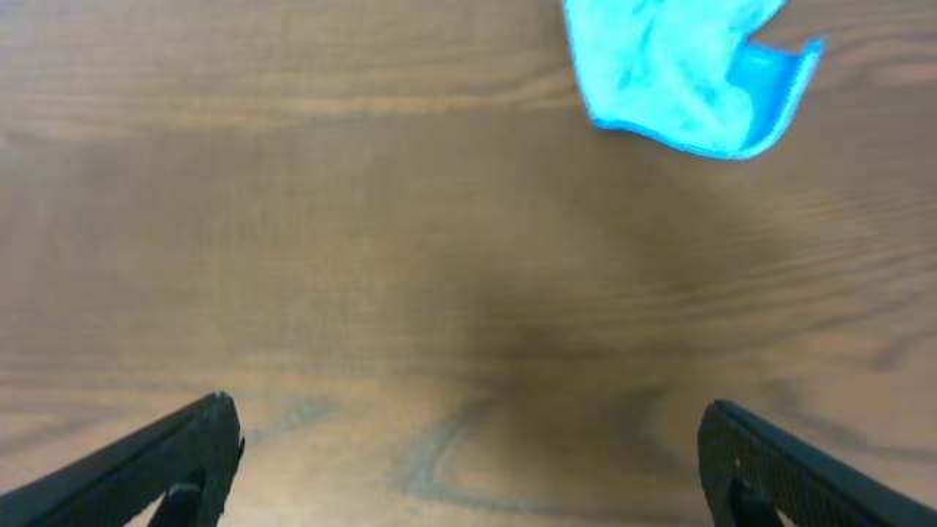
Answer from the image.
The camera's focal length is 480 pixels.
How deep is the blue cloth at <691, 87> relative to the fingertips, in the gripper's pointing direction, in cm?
Close to 24 cm.
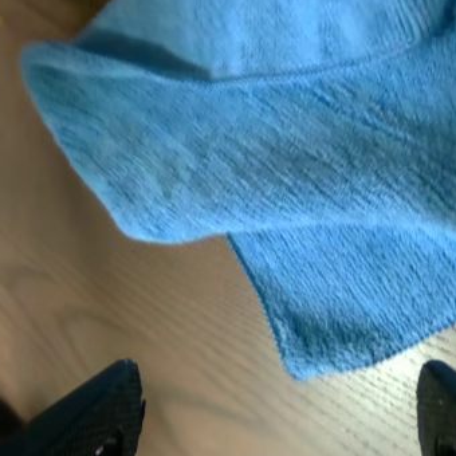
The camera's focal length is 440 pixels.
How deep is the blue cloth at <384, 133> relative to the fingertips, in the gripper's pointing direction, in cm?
Close to 8 cm.
